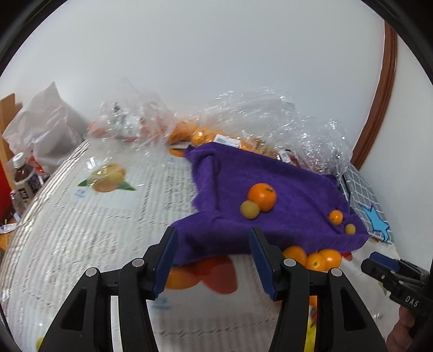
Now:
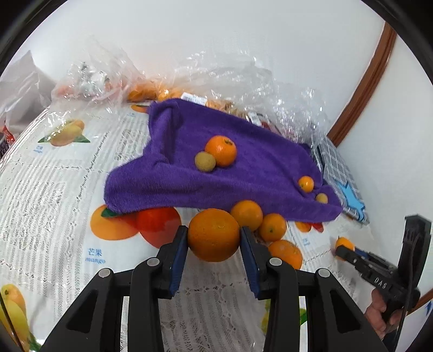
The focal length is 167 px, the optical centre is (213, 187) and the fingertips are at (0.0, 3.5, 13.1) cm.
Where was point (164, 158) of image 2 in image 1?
[219, 214]
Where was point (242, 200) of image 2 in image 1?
[286, 244]
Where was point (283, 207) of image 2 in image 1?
[318, 245]
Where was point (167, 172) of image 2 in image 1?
[224, 227]
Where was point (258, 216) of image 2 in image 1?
[303, 259]
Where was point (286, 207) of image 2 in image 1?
[321, 245]
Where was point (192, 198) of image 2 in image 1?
[244, 246]
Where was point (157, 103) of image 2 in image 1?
[196, 149]
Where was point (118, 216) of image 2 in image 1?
[179, 266]
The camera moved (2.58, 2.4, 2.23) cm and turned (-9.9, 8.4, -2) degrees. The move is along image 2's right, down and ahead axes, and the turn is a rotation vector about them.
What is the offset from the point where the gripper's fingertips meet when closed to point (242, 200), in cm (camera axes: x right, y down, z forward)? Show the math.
Same point in image 1: (286, 244)
Lens distortion: too large to triangulate
Depth by eye ≈ 17.0 cm
Right of the camera = (x - centre x) × depth / focal length = (242 - 213) × 17.0 / 167 = 3.0 cm
Down from the camera = (y - centre y) × depth / focal length = (200 - 187) × 17.0 / 167 = 1.3 cm
From the fingertips = (right, down, depth) - fingertips = (3.0, 1.3, 17.0) - (0.0, 3.5, 13.1) = (3.0, -2.2, 3.9) cm
If I closed now, would that point be between the fingertips? no
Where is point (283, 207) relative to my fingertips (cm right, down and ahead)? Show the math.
Same point in image 1: (318, 245)
Lens distortion: too large to triangulate
Depth by eye ≈ 18.9 cm
Right of the camera ≈ 8.5 cm
Down from the camera ≈ 2.3 cm
From the fingertips = (right, down, depth) - fingertips = (8.5, 2.3, 18.9) - (0.0, 3.5, 13.1) = (8.5, -1.2, 5.8) cm
If I closed now, would that point be between the fingertips? no
